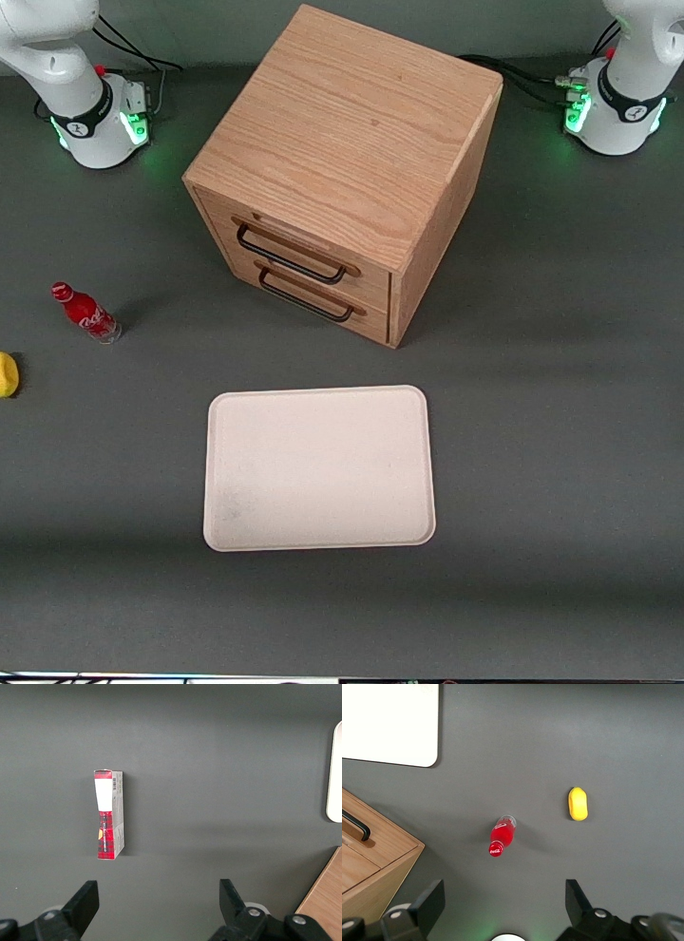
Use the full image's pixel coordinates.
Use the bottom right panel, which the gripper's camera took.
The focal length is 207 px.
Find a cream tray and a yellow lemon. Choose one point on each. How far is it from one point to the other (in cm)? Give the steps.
Cream tray: pixel (390, 724), depth ≈ 53.8 cm
Yellow lemon: pixel (577, 803), depth ≈ 50.2 cm
Offset in the image plane ≈ 52.4 cm
Depth offset = 53.8 − 50.2 = 3.6 cm
Distance = √(offset in the image plane² + depth offset²) = √(52.4² + 3.6²) = 52.5 cm
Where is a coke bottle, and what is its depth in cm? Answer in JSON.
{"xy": [503, 837], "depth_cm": 44.2}
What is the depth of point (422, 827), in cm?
59.8
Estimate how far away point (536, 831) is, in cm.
57.5
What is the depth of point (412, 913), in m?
0.106
